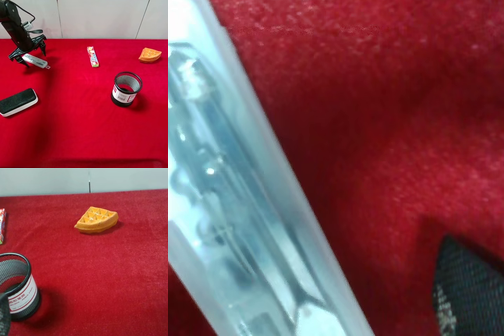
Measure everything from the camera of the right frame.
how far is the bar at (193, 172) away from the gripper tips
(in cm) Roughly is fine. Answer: The fingertips are 4cm from the bar at (193, 172).
